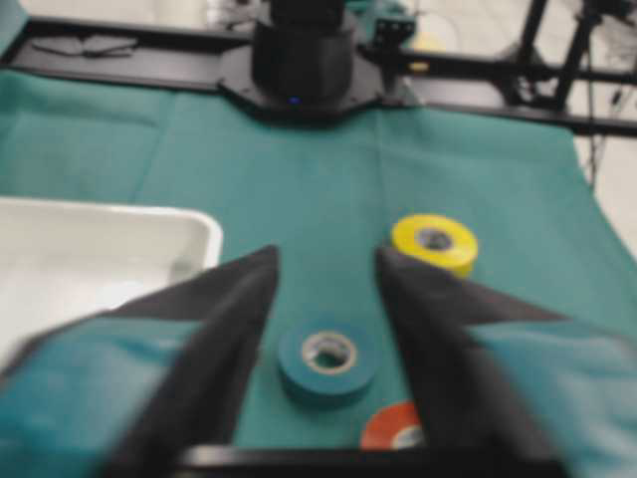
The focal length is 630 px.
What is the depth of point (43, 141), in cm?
66.1
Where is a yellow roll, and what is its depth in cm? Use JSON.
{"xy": [430, 238], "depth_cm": 55.6}
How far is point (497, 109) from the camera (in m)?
0.819
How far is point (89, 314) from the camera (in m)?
0.109
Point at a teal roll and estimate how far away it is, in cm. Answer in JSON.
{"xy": [328, 358], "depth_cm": 45.5}
